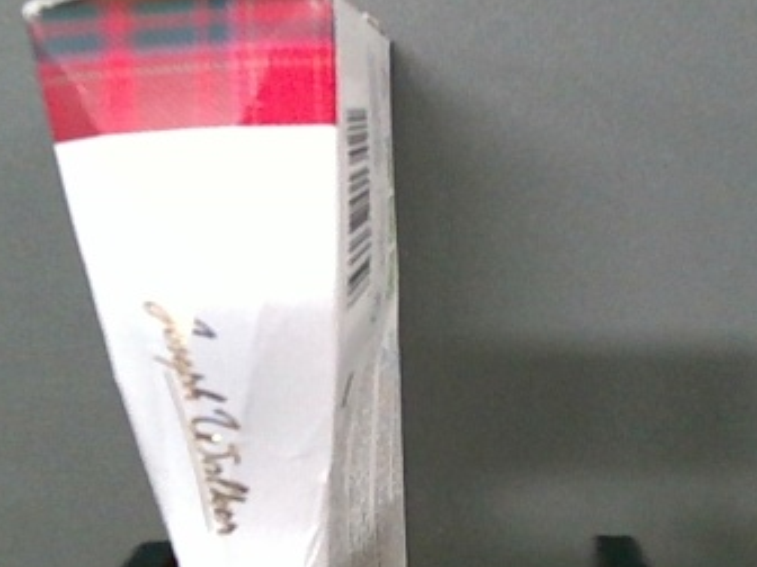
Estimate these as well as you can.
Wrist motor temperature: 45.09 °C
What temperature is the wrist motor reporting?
The wrist motor is reporting 45.09 °C.

Is the separation between the box at x=248, y=403 and the tool tip below 0.03 metres? Return a boolean.
false

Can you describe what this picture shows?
A white carton with a red tartan end, a barcode on its side and gold script lettering on its front is seen close up against a plain grey surface.

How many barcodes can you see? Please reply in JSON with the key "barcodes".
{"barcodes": 1}

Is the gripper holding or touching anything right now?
I can't tell for sure, because only small dark bits show at the bottom edge, one of them right beside the white and red box.

